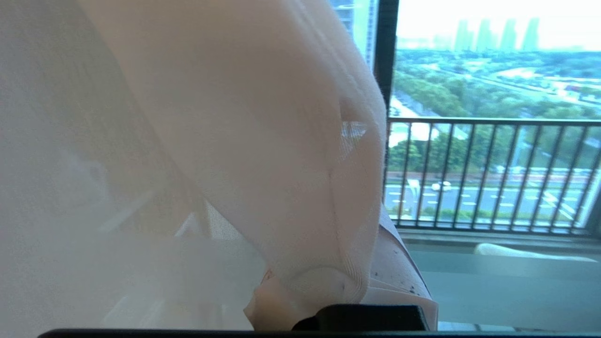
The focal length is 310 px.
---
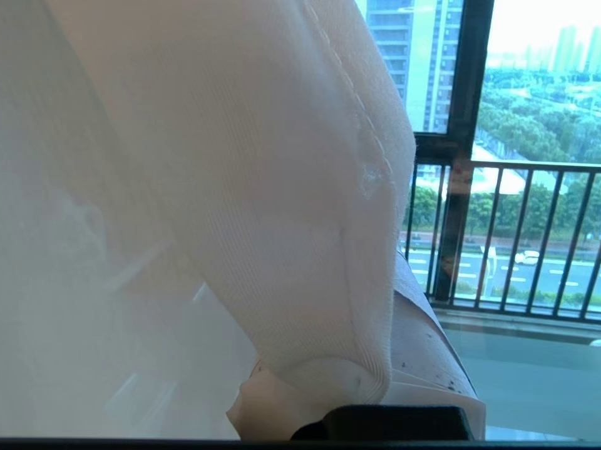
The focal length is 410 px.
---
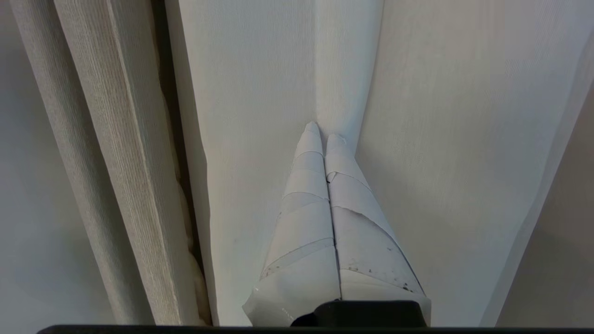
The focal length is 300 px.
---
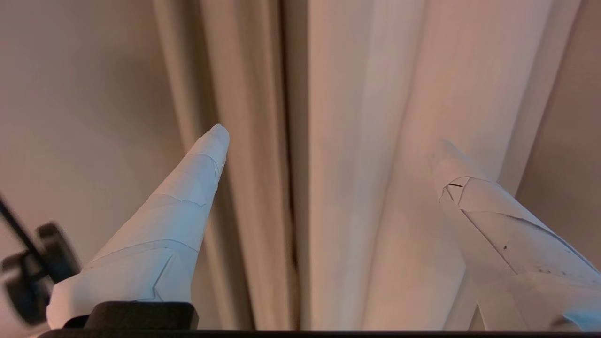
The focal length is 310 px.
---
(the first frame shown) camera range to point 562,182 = 83.7 cm
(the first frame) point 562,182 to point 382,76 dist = 57.7 cm
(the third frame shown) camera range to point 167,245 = 25.3 cm
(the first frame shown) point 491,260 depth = 86.7 cm
